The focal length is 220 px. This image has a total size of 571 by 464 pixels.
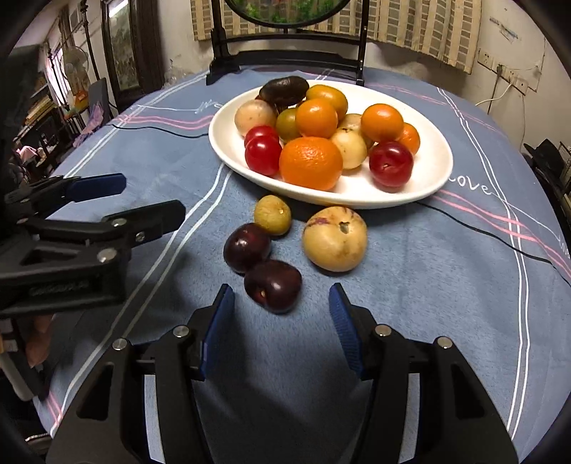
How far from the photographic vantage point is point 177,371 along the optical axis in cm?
5.3

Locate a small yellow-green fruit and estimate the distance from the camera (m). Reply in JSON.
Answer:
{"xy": [272, 215], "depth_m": 0.140}

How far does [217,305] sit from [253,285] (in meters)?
0.024

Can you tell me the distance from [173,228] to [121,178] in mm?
93

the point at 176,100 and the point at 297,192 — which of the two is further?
the point at 176,100

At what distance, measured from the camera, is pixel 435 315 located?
0.110m

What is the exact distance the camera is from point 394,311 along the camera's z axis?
4.54 inches

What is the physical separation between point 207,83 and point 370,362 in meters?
0.551

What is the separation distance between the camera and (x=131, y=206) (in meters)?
0.177

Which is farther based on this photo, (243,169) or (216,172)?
(216,172)

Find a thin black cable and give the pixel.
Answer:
[482,232]

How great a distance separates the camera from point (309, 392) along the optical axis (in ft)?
0.304

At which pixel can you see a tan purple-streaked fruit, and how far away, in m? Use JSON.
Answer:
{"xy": [334, 238], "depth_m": 0.118}

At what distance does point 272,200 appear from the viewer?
0.144 metres

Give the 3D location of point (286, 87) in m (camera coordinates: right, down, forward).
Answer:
(0.004, -0.135, 0.171)

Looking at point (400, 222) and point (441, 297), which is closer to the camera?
point (441, 297)

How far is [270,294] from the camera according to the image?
10.8cm

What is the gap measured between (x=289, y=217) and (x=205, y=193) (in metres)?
0.083

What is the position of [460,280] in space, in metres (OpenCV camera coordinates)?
(0.132, 0.035, 0.121)

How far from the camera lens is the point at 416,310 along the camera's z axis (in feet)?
0.376
